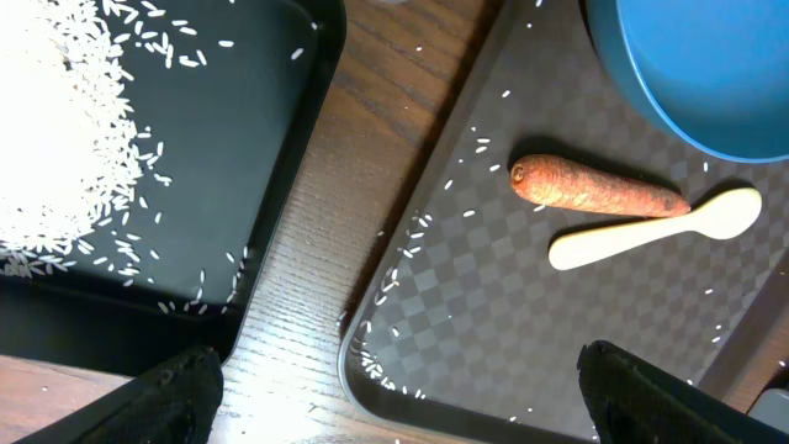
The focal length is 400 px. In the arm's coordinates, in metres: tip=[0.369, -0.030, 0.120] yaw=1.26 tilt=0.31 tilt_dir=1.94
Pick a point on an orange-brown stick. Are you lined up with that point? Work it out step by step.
Orange-brown stick: at (555, 183)
Where the gripper would land: (338, 224)
Error right in the picture ≈ 0.107 m
Error up in the picture ≈ 0.024 m
Picture right, in the arm's axes = (cos(yaw), sin(yaw)) = (cos(1.26), sin(1.26)) = (0.306, 0.952)
Picture up, in the arm's axes = (-sin(yaw), cos(yaw)) = (-0.952, 0.306)
Move = error right * picture right + error up * picture up = 0.107 * (0.306, 0.952) + 0.024 * (-0.952, 0.306) = (0.010, 0.109) m
New position = tip + move = (0.369, -0.030) + (0.010, 0.109) = (0.379, 0.079) m
Distance to move = sqrt(0.010^2 + 0.109^2) = 0.109 m
Lined up (within 0.02 m)? 0.109 >= 0.02, so no
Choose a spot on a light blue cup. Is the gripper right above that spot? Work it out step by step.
Light blue cup: at (694, 53)
Where the gripper would land: (338, 224)
Error right in the picture ≈ 0.204 m
Error up in the picture ≈ 0.093 m
Picture right, in the arm's axes = (cos(yaw), sin(yaw)) = (cos(1.26), sin(1.26)) = (0.306, 0.952)
Picture up, in the arm's axes = (-sin(yaw), cos(yaw)) = (-0.952, 0.306)
Move = error right * picture right + error up * picture up = 0.204 * (0.306, 0.952) + 0.093 * (-0.952, 0.306) = (-0.026, 0.223) m
New position = tip + move = (0.369, -0.030) + (-0.026, 0.223) = (0.343, 0.193) m
Distance to move = sqrt((-0.026)^2 + 0.223^2) = 0.225 m
Lined up (within 0.02 m)? 0.225 >= 0.02, so no
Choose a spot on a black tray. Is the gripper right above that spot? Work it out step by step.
Black tray: at (497, 316)
Where the gripper would land: (338, 224)
Error right in the picture ≈ 0.096 m
Error up in the picture ≈ -0.065 m
Picture right, in the arm's axes = (cos(yaw), sin(yaw)) = (cos(1.26), sin(1.26)) = (0.306, 0.952)
Picture up, in the arm's axes = (-sin(yaw), cos(yaw)) = (-0.952, 0.306)
Move = error right * picture right + error up * picture up = 0.096 * (0.306, 0.952) + (-0.065) * (-0.952, 0.306) = (0.091, 0.072) m
New position = tip + move = (0.369, -0.030) + (0.091, 0.072) = (0.460, 0.042) m
Distance to move = sqrt(0.091^2 + 0.072^2) = 0.116 m
Lined up (within 0.02 m)? 0.116 >= 0.02, so no
